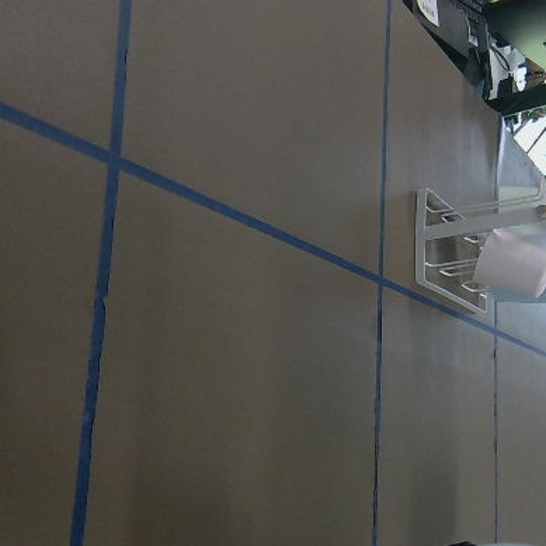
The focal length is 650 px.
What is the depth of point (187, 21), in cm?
54.1
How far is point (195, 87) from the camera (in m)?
0.544
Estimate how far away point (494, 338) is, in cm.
111.7
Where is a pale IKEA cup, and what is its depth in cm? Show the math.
Position in the image: (511, 265)
Endpoints: (505, 289), (525, 240)
Size in pixels = √((525 - 505)² + (289 - 240)²) = 53 px
Actual size ≈ 6.6 cm
Distance from the camera = focal length · actual size / size in pixels = 650 · 6.6 / 53 = 80.9 cm
